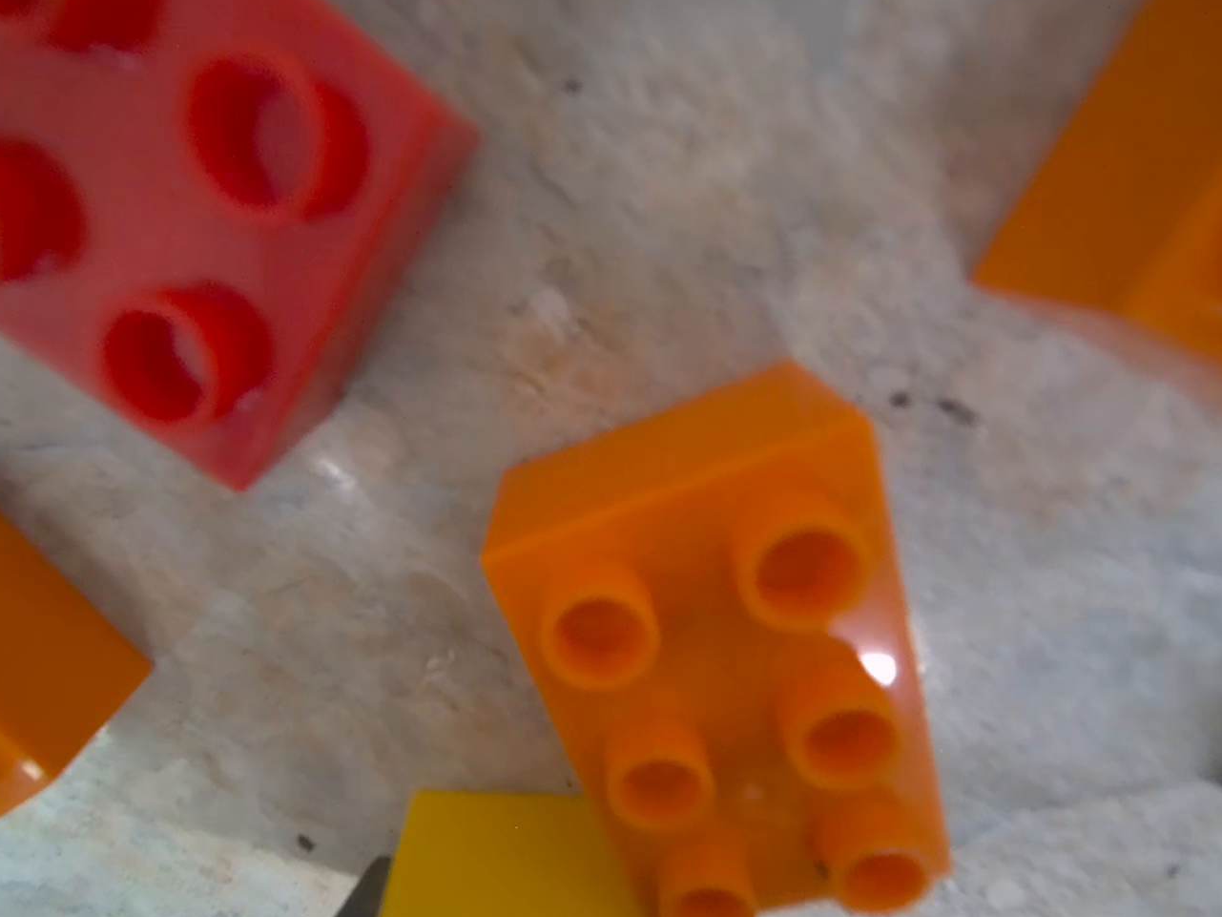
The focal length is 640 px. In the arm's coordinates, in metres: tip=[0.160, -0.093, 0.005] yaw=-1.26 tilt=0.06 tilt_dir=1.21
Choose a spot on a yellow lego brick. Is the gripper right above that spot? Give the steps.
Yellow lego brick: pixel (511, 905)
Spot straight below the gripper: (528, 875)
Error right in the picture ≈ -0.001 m
Error up in the picture ≈ 0.017 m, ignoring height (the point only appears below the landing spot because of the viewpoint)
Picture right, in the arm's axes = (cos(yaw), sin(yaw)) = (cos(-1.26), sin(-1.26)) = (0.306, -0.952)
Picture up, in the arm's axes = (-sin(yaw), cos(yaw)) = (0.952, 0.306)
Move = error right · picture right + error up · picture up = -0.001 · (0.306, -0.952) + 0.017 · (0.952, 0.306) = (0.016, 0.006) m
Goal = tip + move = (0.160, -0.093) + (0.016, 0.006) = (0.176, -0.087) m
Distance to move = √(0.016² + 0.006²) = 0.017 m
Lined up (within 0.02 m)? 0.017 < 0.02, so yes
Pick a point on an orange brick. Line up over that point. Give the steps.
Orange brick: pixel (719, 648)
Spot straight below the gripper: (528, 875)
Error right in the picture ≈ 0.017 m
Error up in the picture ≈ 0.054 m
Picture right, in the arm's axes = (cos(yaw), sin(yaw)) = (cos(-1.26), sin(-1.26)) = (0.306, -0.952)
Picture up, in the arm's axes = (-sin(yaw), cos(yaw)) = (0.952, 0.306)
Move = error right · picture right + error up · picture up = 0.017 · (0.306, -0.952) + 0.054 · (0.952, 0.306) = (0.057, 0.000) m
Goal = tip + move = (0.160, -0.093) + (0.057, 0.000) = (0.217, -0.093) m
Distance to move = √(0.057² + 0.000²) = 0.057 m
Lined up before moving (within 0.02 m)? 0.057 ≥ 0.02, so no
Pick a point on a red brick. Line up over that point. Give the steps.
Red brick: pixel (54, 160)
Spot straight below the gripper: (528, 875)
Error right in the picture ≈ -0.030 m
Error up in the picture ≈ 0.089 m
Picture right, in the arm's axes = (cos(yaw), sin(yaw)) = (cos(-1.26), sin(-1.26)) = (0.306, -0.952)
Picture up, in the arm's axes = (-sin(yaw), cos(yaw)) = (0.952, 0.306)
Move = error right · picture right + error up · picture up = -0.030 · (0.306, -0.952) + 0.089 · (0.952, 0.306) = (0.076, 0.056) m
Goal = tip + move = (0.160, -0.093) + (0.076, 0.056) = (0.236, -0.037) m
Distance to move = √(0.076² + 0.056²) = 0.094 m
Lined up before moving (within 0.02 m)? 0.094 ≥ 0.02, so no
